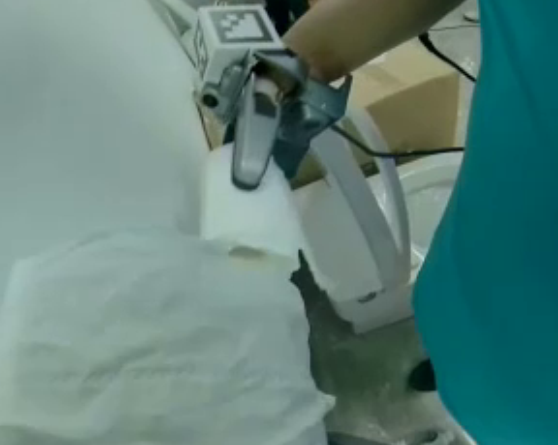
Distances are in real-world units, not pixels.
Can you measure the point at (361, 355) to the point at (316, 55)? No need to be exact. Reply in plain English. -> 1.2 m or so.
is the camera less than 0.7 m away from the point at (372, 333) -> nope
What's the distance to the point at (281, 126) from the camera position? No need to be exact. Reply in plain English. -> About 0.3 m from the camera.
Please compute the straight-line distance between the point at (281, 126) and the point at (372, 333). No need to be exact. Reply in plain English. -> Estimated: 1.2 m.
the depth at the point at (336, 349)? No need to be exact. Reply in plain English. -> 1.2 m.
what depth is the point at (316, 55) at
No need to be exact. Reply in plain English. -> 0.3 m or so.
Which is closer: the point at (148, 362), the point at (361, 355)? Reply in plain English. -> The closer one is the point at (148, 362).
